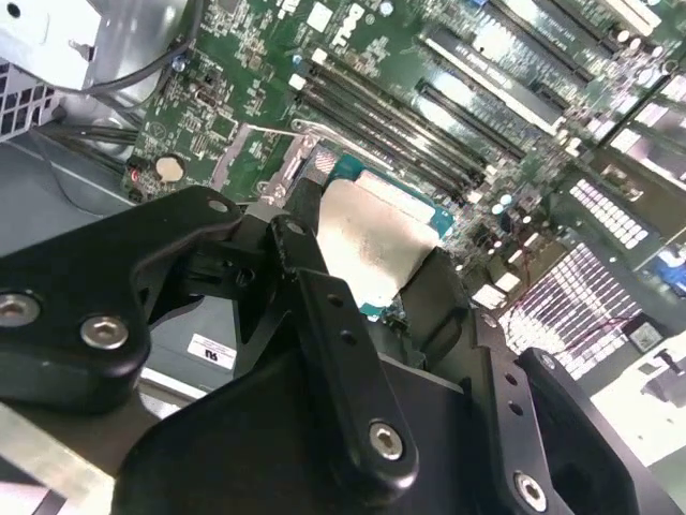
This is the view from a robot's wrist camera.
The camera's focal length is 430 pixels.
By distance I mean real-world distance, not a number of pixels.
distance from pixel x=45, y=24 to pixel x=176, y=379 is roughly 18.6 centimetres
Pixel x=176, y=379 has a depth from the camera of 22.9 centimetres.
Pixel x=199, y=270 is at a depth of 10.0 centimetres.
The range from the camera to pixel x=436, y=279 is 13.9 centimetres.
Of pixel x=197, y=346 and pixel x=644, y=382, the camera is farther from pixel x=197, y=346.
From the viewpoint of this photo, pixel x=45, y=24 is 19.8 centimetres away.
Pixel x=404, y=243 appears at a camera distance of 14.4 centimetres.
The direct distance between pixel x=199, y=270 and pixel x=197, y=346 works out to 18.4 centimetres.
